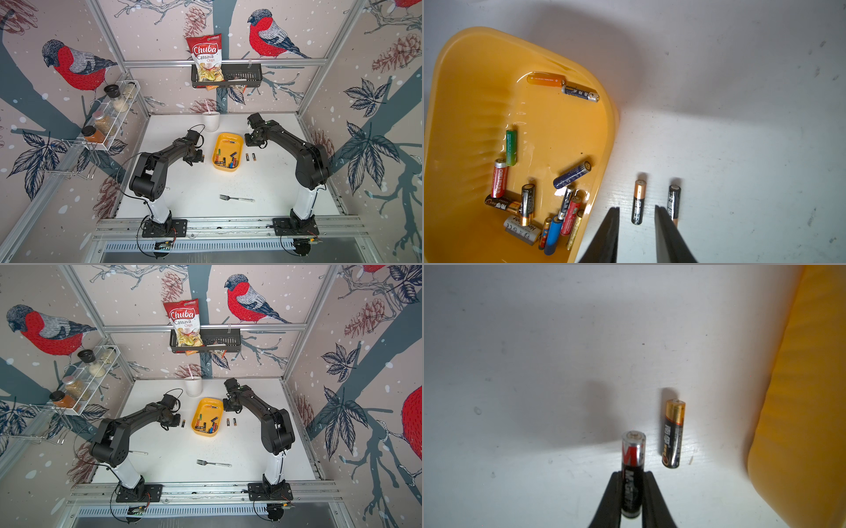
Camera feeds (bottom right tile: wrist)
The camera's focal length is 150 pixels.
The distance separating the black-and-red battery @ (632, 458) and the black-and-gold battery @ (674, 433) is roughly 1.6 inches.
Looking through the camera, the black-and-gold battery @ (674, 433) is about 4.2 inches away.
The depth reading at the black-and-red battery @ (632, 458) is 3.1 inches.
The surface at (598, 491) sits 4.9 inches from the camera.
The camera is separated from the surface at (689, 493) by 5.2 inches.
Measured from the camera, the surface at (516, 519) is 4.7 inches away.
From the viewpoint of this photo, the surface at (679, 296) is 4.0 inches away.
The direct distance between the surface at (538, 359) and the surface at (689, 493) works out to 6.3 inches.
